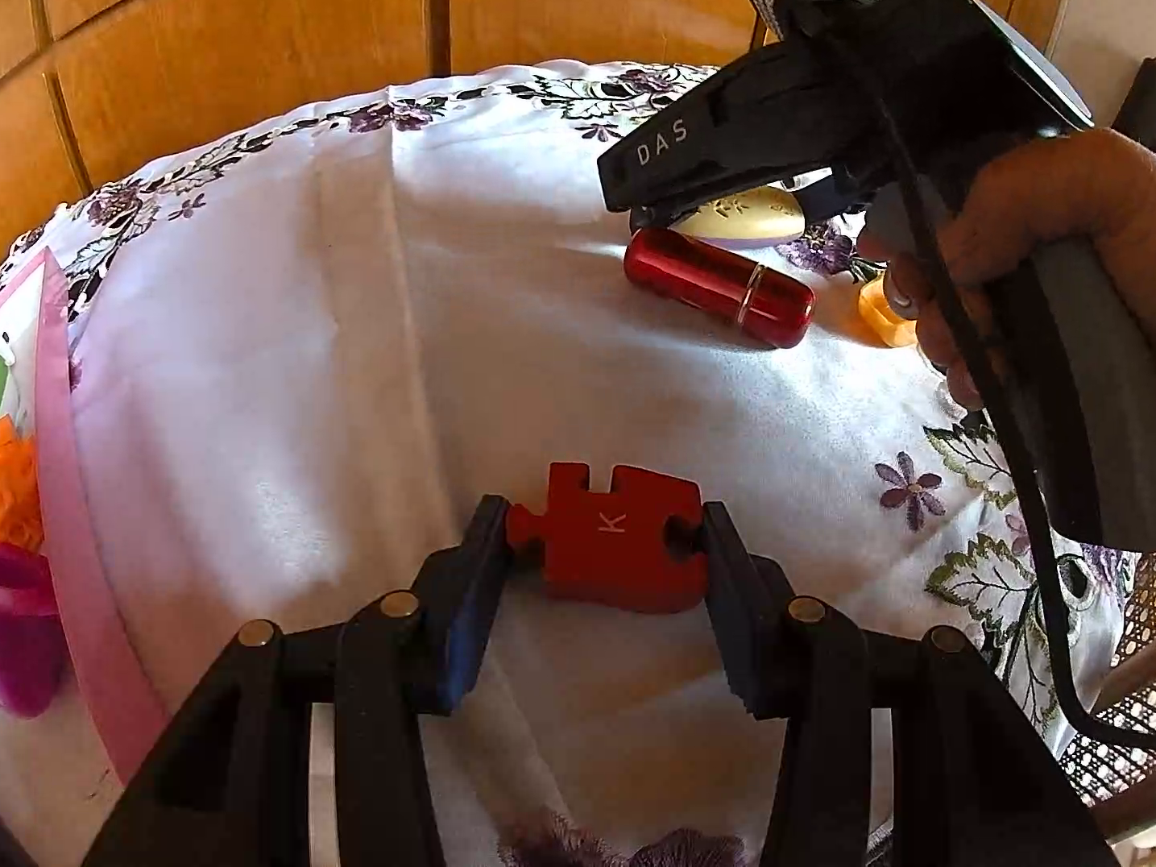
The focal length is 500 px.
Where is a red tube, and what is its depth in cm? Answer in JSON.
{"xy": [764, 301], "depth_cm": 17.1}
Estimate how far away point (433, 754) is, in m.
0.080
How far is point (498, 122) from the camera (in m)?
0.286
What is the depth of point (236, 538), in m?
0.103
